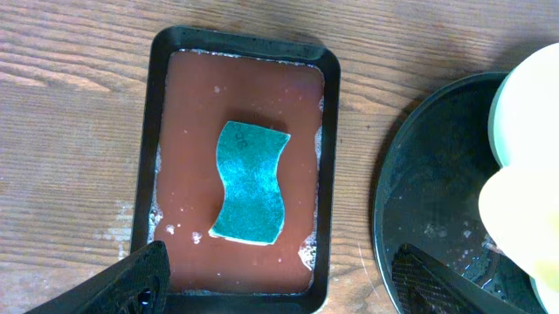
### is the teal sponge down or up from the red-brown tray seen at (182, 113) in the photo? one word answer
down

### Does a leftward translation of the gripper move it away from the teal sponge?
No

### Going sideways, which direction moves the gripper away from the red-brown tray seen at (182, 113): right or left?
right

